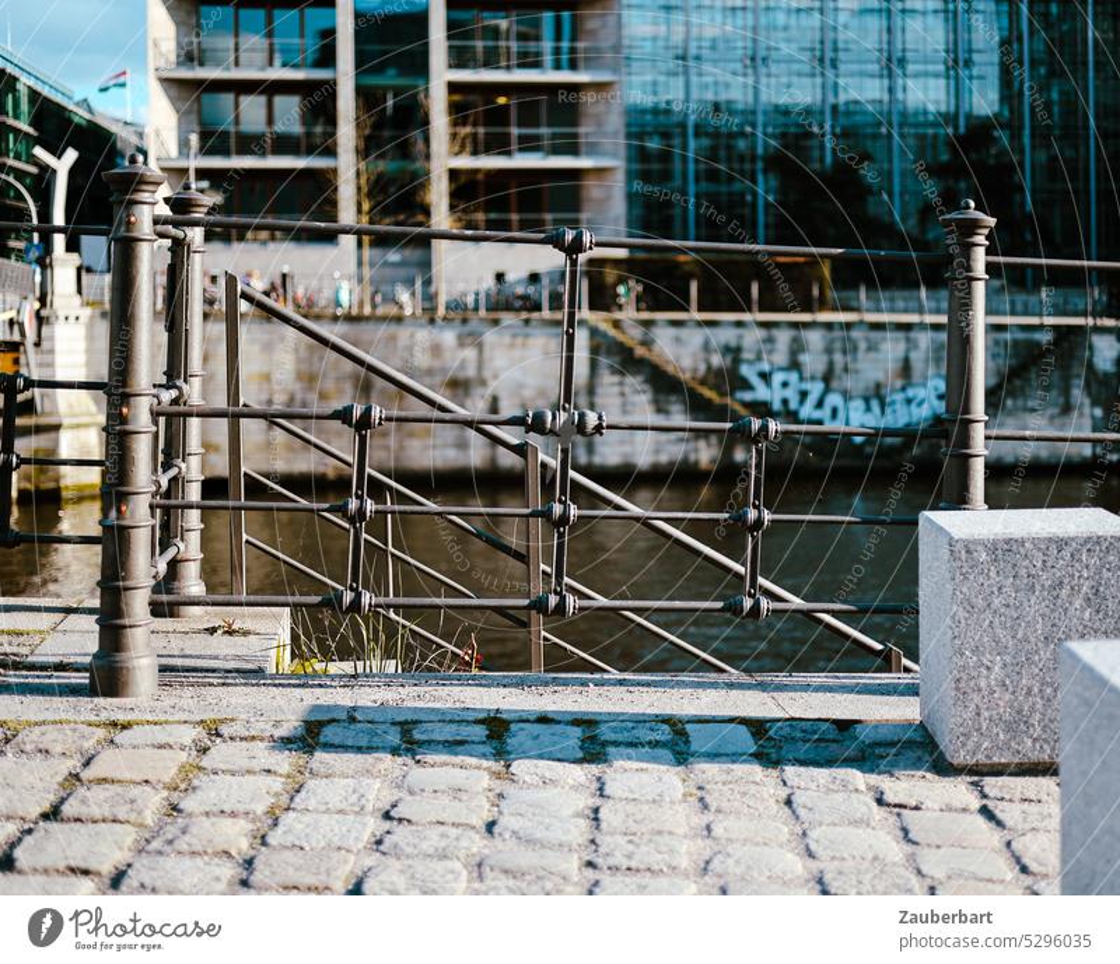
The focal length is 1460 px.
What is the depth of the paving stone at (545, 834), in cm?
309.8
